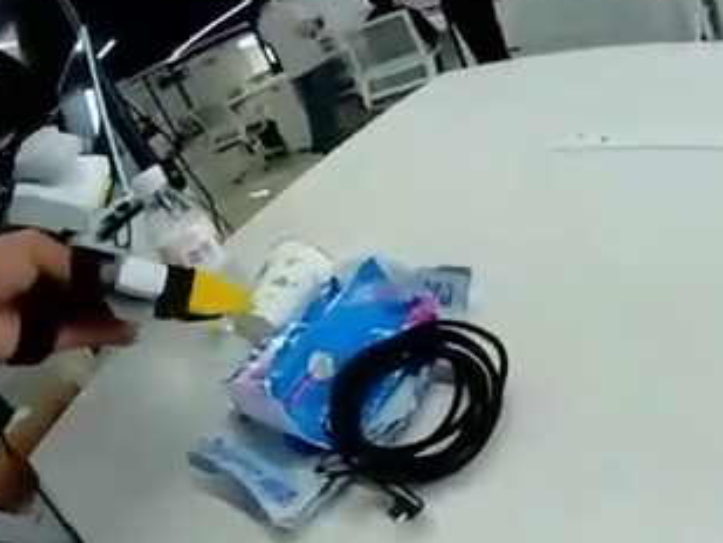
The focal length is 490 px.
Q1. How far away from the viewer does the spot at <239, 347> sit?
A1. about 45 centimetres

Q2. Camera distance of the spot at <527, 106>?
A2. about 71 centimetres

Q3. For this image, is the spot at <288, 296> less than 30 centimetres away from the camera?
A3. no

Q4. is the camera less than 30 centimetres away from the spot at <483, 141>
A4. no

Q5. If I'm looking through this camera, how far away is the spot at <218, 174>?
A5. about 487 centimetres

